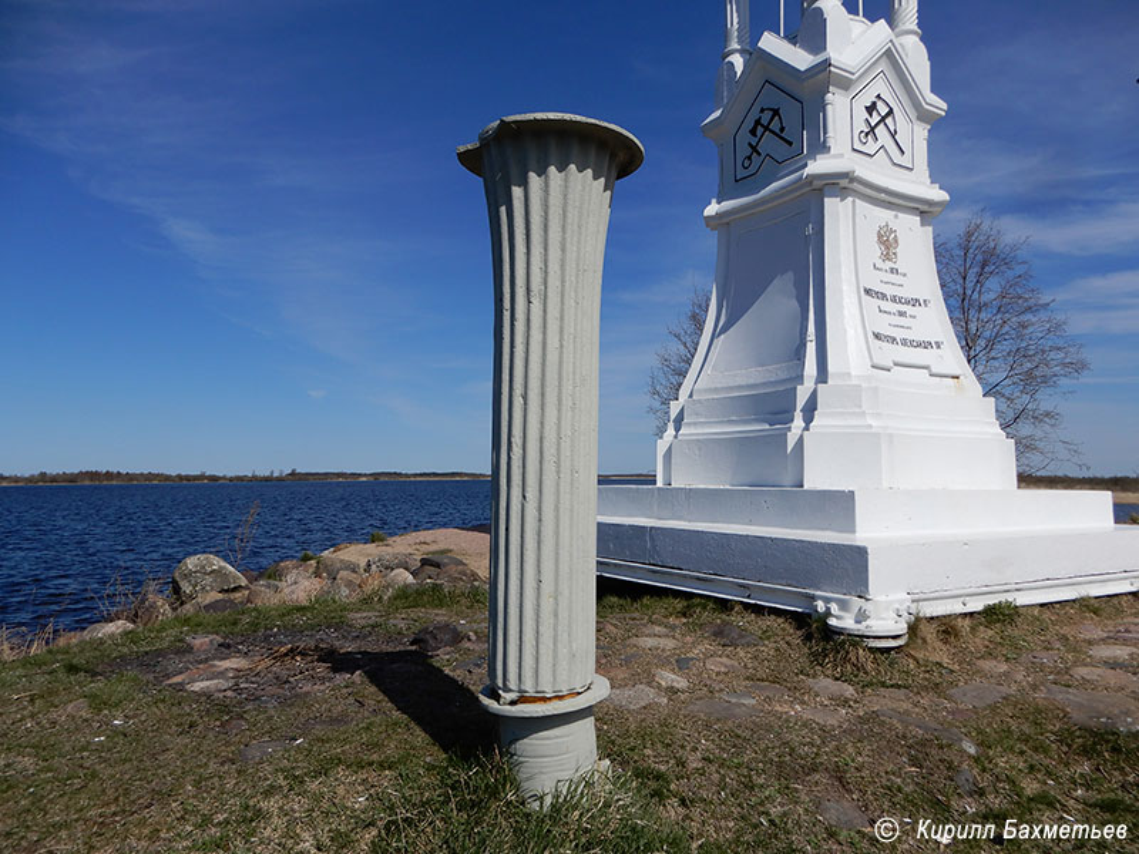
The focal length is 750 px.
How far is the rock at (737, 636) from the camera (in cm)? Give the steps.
Opposite edges: (709, 634), (758, 639)
Physical size ≈ 37.6 cm
Size in the image = √((758 - 709)² + (639 - 634)²) = 49 px
Distance from the camera = focal length · physical size / size in the image = 750 · 37.6 / 49 = 575.5 cm
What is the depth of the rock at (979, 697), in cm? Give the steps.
Opposite edges: (948, 693), (1010, 693)
Physical size ≈ 37.2 cm
Size in the image = 1010 - 948 = 62 px
Distance from the camera = focal length · physical size / size in the image = 750 · 37.2 / 62 = 450.0 cm
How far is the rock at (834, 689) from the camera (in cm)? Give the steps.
Opposite edges: (807, 681), (856, 695)
Physical size ≈ 31.1 cm
Size in the image = √((856 - 807)² + (695 - 681)²) = 51 px
Distance from the camera = focal length · physical size / size in the image = 750 · 31.1 / 51 = 457.4 cm
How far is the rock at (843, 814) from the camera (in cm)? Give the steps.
Opposite edges: (820, 815), (866, 815)
Physical size ≈ 18.7 cm
Size in the image = 866 - 820 = 46 px
Distance from the camera = focal length · physical size / size in the image = 750 · 18.7 / 46 = 304.9 cm
